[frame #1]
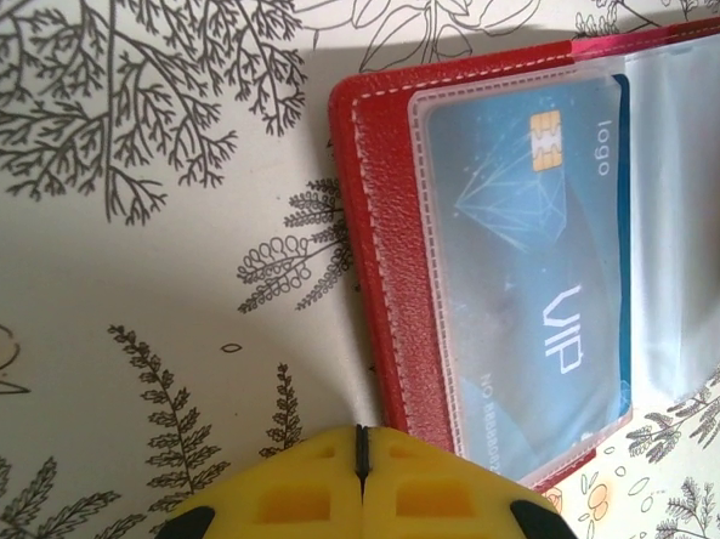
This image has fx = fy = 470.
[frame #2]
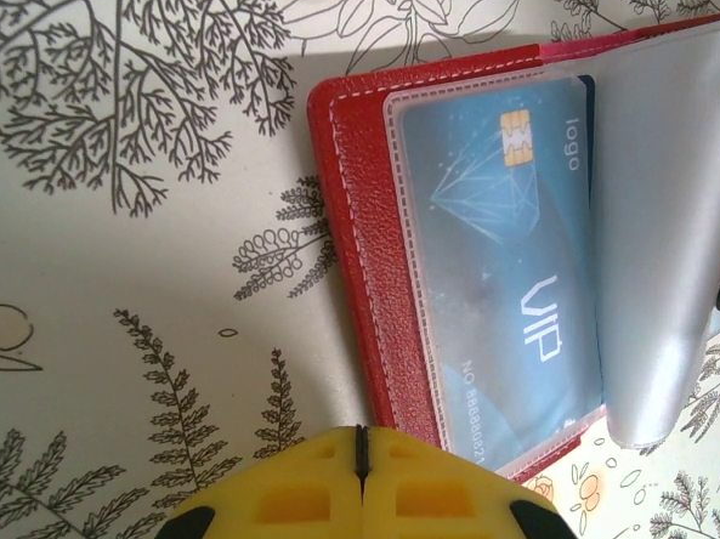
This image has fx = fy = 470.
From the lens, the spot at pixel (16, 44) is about 6.5 cm away.
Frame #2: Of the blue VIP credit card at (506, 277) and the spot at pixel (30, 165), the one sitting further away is the blue VIP credit card at (506, 277).
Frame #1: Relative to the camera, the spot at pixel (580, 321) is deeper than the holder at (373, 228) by 2.9 cm.
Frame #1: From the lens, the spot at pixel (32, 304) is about 6.4 cm away.
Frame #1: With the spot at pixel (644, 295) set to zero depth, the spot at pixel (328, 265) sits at -3.5 cm.
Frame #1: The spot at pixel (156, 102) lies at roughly 6.8 cm from the camera.
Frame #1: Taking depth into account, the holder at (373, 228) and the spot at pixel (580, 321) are 6.0 cm apart.
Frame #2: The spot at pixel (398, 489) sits 6.8 cm from the camera.
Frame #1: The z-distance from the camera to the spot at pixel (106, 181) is 6.6 cm.
